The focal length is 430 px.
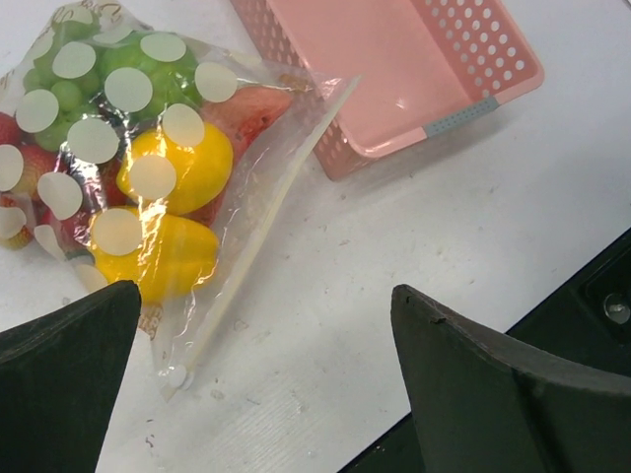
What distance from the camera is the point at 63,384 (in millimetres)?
93

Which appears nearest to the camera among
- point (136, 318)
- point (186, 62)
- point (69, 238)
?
point (136, 318)

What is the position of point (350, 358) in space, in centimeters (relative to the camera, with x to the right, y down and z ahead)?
(3.0, 10.7, 37.8)

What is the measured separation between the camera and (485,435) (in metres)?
0.084

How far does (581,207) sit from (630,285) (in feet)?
0.302

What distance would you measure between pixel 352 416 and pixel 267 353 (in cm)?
9.1

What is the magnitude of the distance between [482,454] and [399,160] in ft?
1.237

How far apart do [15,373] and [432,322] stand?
0.094m

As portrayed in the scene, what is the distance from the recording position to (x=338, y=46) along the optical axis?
451mm

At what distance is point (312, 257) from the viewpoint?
1.282 feet

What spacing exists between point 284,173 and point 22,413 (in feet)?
0.781

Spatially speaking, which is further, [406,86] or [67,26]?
[406,86]

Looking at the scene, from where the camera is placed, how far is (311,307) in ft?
1.246

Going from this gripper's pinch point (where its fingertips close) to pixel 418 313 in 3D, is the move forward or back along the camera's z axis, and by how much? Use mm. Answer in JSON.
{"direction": "back", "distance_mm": 25}

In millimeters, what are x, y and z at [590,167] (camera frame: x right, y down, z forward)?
(304, -77, 499)

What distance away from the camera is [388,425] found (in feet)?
1.223

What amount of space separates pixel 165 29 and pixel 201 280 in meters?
0.269

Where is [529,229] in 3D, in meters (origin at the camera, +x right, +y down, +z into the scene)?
(0.220, -0.007, 0.459)

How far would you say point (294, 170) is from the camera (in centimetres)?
29.7

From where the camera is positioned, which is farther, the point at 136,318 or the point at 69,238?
the point at 69,238

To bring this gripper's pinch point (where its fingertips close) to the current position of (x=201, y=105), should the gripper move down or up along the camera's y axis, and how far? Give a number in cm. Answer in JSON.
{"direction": "up", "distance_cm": 10.8}

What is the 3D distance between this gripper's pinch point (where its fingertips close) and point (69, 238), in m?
0.174

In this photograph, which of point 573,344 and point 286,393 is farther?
point 573,344

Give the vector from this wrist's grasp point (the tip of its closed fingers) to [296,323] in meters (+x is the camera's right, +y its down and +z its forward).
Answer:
(0.001, 0.058, 0.225)

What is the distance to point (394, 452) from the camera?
1.202ft

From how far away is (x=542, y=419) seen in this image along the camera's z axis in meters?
0.066

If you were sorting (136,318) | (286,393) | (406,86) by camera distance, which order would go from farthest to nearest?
(406,86) > (286,393) > (136,318)
